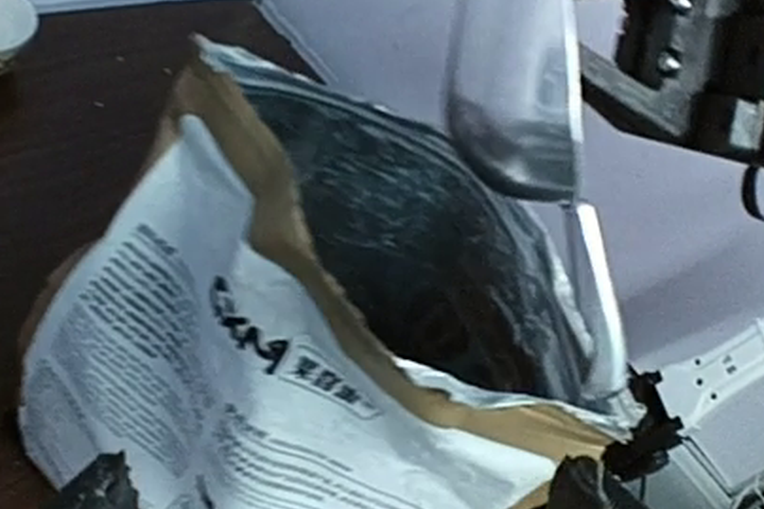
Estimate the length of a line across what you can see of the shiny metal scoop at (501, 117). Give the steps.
Real span ≈ 3.7 cm
Opposite edges: (449, 126), (579, 106)
Span in the image = √((579 − 449)² + (126 − 106)²) = 132 px
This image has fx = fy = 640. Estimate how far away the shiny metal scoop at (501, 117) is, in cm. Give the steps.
Distance = focal length × real span ÷ span in the image = 640 × 3.7 ÷ 132 = 17.9 cm
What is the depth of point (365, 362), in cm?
19.7
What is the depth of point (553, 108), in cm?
16.2
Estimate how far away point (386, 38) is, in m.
0.854
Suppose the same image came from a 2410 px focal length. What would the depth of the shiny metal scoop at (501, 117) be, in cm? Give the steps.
Distance = focal length × real span ÷ span in the image = 2410 × 3.7 ÷ 132 = 67.6 cm
